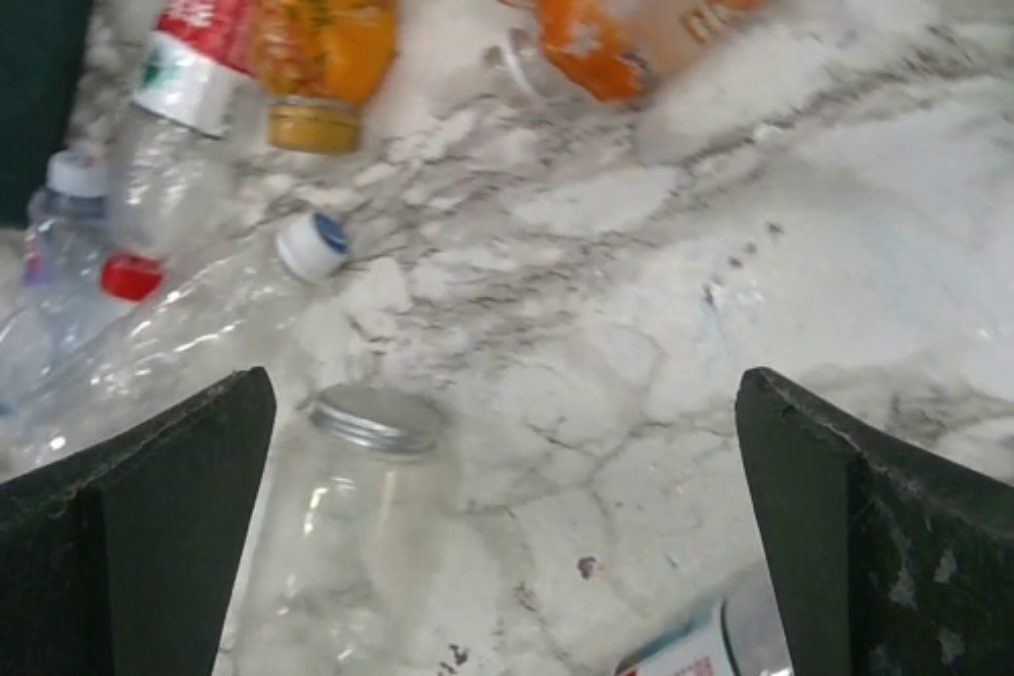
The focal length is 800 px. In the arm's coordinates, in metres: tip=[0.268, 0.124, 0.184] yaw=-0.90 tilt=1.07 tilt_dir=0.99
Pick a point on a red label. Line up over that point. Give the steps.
Red label: at (206, 7)
Spot straight below the gripper: (753, 383)
Error right in the picture ≈ -0.245 m
Error up in the picture ≈ 0.190 m
Picture right, in the arm's axes = (cos(yaw), sin(yaw)) = (cos(-0.90), sin(-0.90)) = (0.622, -0.783)
Picture up, in the arm's axes = (-sin(yaw), cos(yaw)) = (0.783, 0.622)
Move = error right * picture right + error up * picture up = -0.245 * (0.622, -0.783) + 0.190 * (0.783, 0.622) = (-0.004, 0.310) m
Goal = tip + move = (0.268, 0.124) + (-0.004, 0.310) = (0.264, 0.434) m
Length of the move = sqrt((-0.004)^2 + 0.310^2) = 0.310 m
Lined up already (within 0.02 m)? 0.310 >= 0.02, so no
